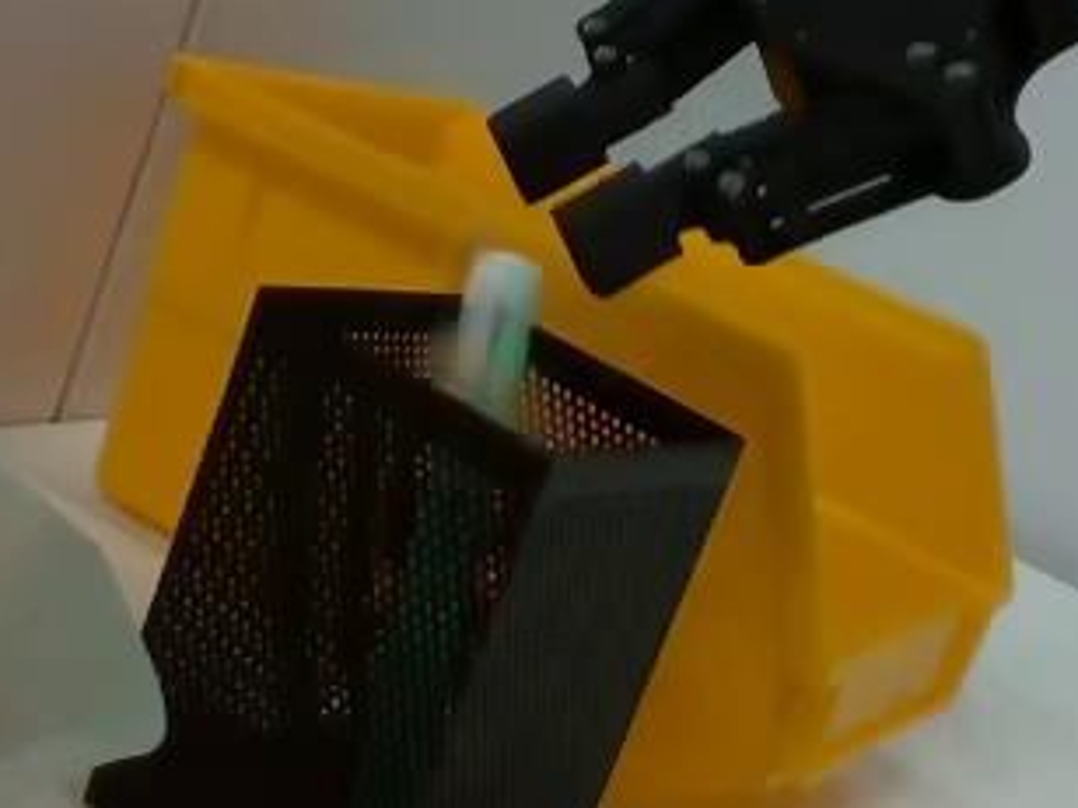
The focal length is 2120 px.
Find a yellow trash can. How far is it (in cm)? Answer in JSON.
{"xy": [852, 585], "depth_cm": 58.3}
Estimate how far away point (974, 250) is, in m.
0.91
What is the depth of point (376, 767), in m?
0.38
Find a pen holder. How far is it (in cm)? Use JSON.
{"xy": [414, 603], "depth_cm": 37.4}
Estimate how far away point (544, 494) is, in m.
0.36
